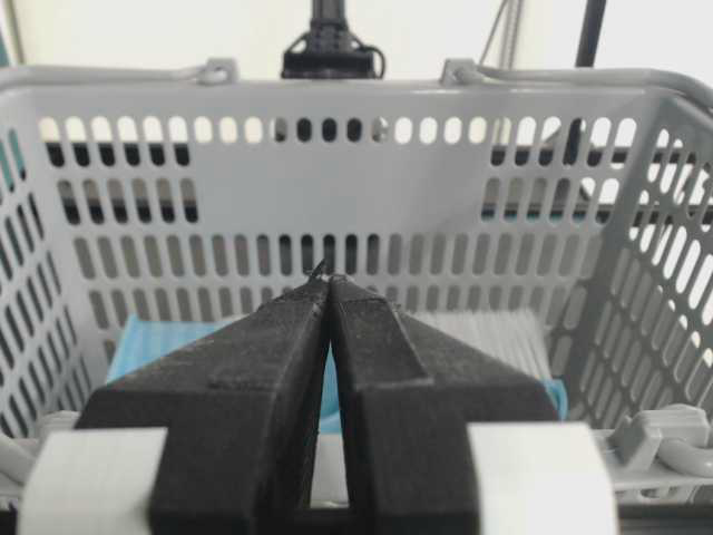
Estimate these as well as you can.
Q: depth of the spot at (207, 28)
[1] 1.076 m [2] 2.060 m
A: 1
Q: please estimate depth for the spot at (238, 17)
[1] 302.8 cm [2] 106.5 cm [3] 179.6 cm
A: 2
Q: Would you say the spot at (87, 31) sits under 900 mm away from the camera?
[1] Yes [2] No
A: 2
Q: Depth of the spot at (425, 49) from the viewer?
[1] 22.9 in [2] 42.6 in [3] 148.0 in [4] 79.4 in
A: 2
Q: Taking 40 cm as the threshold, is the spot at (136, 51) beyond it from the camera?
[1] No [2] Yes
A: 2
